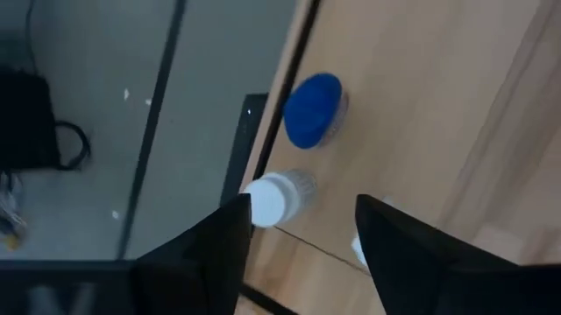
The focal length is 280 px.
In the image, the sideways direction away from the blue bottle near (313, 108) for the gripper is left.
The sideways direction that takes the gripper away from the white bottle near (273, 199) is right.
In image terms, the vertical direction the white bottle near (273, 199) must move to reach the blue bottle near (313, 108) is up.
